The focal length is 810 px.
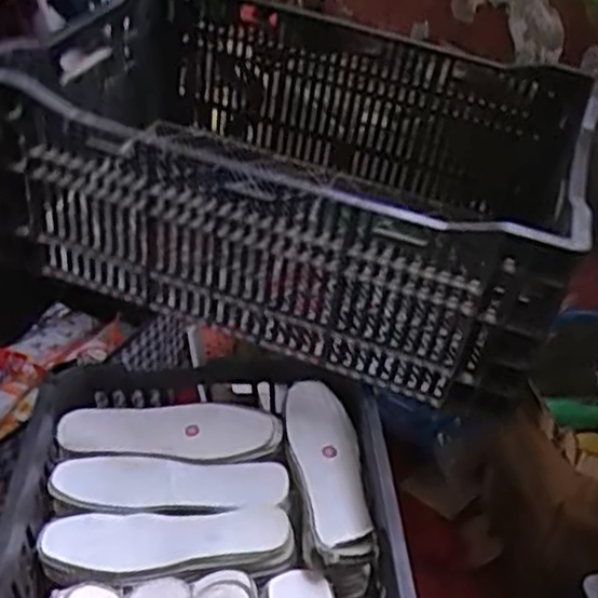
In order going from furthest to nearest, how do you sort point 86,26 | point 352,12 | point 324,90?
point 352,12 → point 324,90 → point 86,26

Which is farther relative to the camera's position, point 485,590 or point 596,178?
point 596,178

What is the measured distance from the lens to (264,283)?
80.7 cm

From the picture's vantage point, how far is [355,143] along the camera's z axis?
109.9cm

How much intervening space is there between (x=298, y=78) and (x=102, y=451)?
536 millimetres

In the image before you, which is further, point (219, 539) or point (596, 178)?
point (596, 178)

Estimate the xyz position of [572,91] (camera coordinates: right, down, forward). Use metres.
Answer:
(0.323, -0.245, 0.945)

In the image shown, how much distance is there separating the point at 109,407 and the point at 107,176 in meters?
0.269

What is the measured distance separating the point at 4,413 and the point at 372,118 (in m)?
0.671

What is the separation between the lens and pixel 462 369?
78.5 centimetres

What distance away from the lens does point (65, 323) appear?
1.344 metres

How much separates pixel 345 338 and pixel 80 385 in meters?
0.303

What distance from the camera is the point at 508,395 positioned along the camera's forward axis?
0.787 m

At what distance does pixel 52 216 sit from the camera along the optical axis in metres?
0.910

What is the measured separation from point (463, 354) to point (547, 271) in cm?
12.6

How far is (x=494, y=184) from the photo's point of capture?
1.054 m

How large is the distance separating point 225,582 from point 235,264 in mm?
299

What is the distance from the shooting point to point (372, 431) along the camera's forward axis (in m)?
0.798

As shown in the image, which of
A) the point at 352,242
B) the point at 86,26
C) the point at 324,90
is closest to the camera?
the point at 352,242

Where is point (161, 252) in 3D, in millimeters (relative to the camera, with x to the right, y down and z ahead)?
(-147, -50, 867)

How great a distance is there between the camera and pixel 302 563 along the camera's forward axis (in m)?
0.752

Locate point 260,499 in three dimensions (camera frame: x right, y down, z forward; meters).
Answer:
(-0.038, 0.197, 0.796)

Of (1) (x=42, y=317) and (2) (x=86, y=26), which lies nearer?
(2) (x=86, y=26)
